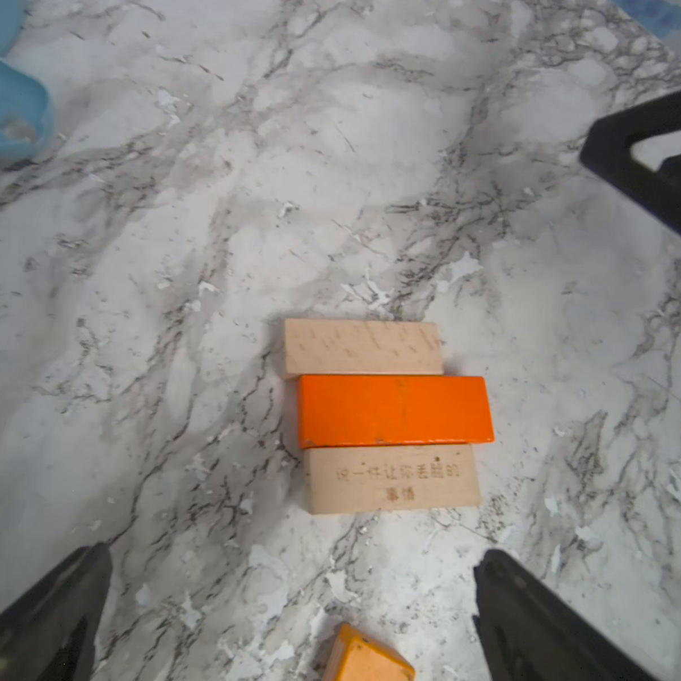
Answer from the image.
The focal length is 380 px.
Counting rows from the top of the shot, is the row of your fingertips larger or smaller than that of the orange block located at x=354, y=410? larger
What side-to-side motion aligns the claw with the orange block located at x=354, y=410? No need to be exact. 0.03 metres to the right
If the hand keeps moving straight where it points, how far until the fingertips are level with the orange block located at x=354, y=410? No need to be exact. 0.08 metres
